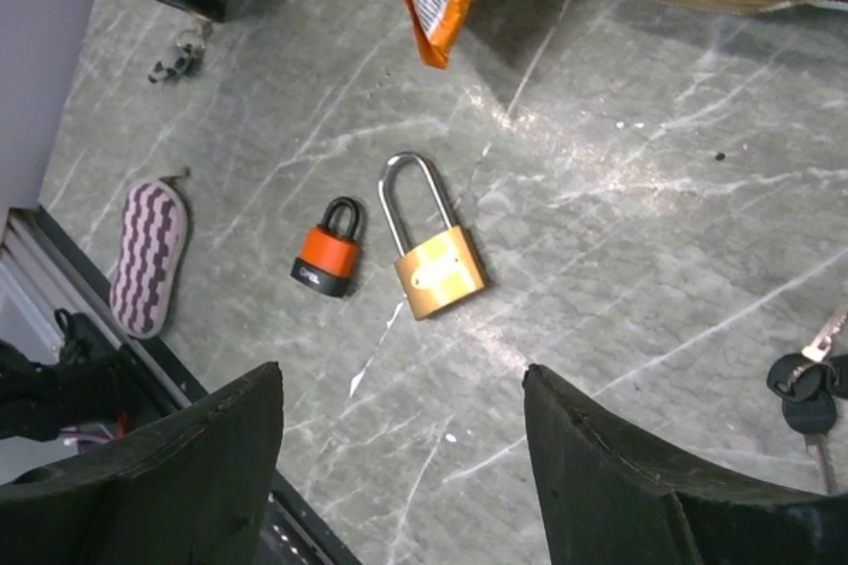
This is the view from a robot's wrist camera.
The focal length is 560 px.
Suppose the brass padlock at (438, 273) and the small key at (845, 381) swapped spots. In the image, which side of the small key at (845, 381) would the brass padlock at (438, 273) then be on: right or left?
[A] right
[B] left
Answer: [A]
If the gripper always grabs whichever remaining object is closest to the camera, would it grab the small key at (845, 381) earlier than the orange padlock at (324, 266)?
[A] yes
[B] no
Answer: [A]
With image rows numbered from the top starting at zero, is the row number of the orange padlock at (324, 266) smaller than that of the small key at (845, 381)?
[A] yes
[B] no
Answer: [A]
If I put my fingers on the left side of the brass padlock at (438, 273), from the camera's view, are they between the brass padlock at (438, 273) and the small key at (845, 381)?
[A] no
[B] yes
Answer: [A]
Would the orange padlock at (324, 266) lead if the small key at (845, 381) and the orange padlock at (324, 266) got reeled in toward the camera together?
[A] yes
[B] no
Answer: [B]
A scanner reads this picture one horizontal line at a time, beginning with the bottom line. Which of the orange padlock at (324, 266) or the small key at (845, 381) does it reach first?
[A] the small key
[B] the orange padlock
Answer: [A]
